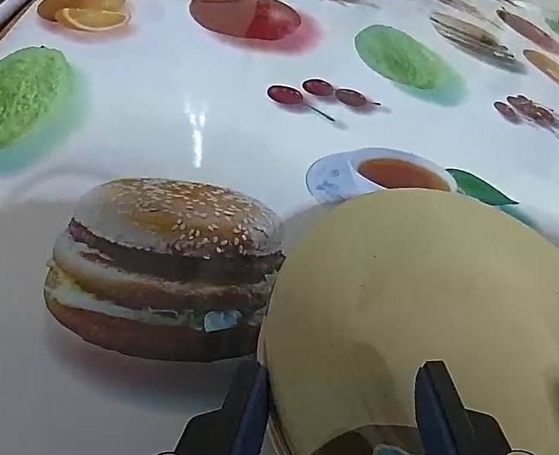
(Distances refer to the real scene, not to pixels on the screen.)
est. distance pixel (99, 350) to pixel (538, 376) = 157 mm
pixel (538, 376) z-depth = 146 mm
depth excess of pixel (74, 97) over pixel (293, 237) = 30 mm
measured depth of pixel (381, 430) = 120 mm
